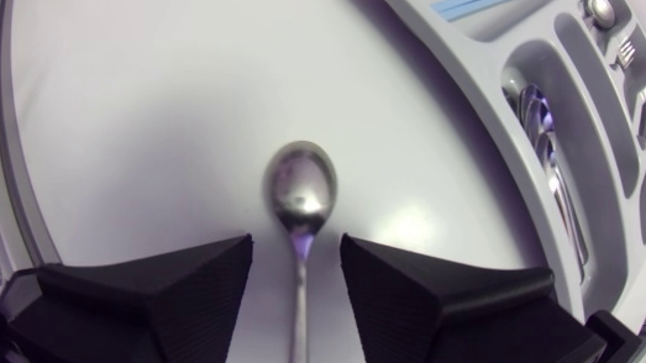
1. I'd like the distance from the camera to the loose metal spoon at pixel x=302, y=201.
12.5 centimetres
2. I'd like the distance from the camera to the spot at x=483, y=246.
12.6 centimetres
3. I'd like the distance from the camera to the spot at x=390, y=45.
13.0 centimetres
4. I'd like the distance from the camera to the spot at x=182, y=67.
12.0 centimetres
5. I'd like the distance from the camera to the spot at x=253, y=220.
11.8 centimetres
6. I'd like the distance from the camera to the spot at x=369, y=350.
9.3 centimetres
